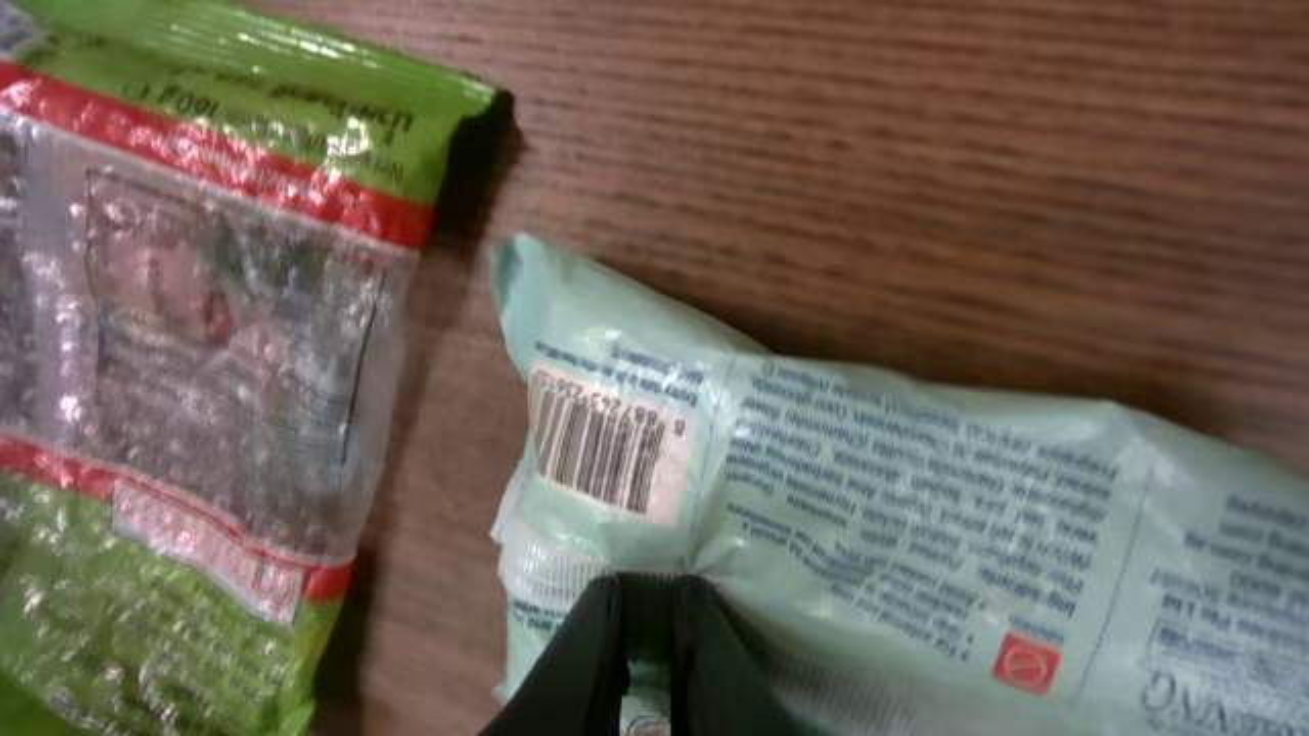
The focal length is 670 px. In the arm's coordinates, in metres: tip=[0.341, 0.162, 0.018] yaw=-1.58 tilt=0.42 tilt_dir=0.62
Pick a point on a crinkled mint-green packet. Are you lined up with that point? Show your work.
Crinkled mint-green packet: pixel (1007, 563)
Going straight down, the gripper lands at: (646, 609)
Offset right in the picture ≈ 0.046 m
Offset up in the picture ≈ 0.013 m
Picture right, in the arm's axes = (cos(yaw), sin(yaw)) = (cos(-1.58), sin(-1.58)) = (-0.009, -1.000)
Picture up, in the arm's axes = (-sin(yaw), cos(yaw)) = (1.000, -0.009)
Move = offset right · picture right + offset up · picture up = 0.046 · (-0.009, -1.000) + 0.013 · (1.000, -0.009) = (0.013, -0.046) m
Target = tip + move = (0.341, 0.162) + (0.013, -0.046) = (0.354, 0.116) m
Length of the move = √(0.013² + (-0.046)²) = 0.048 m
Lined up (within 0.02 m)? 0.048 ≥ 0.02, so no
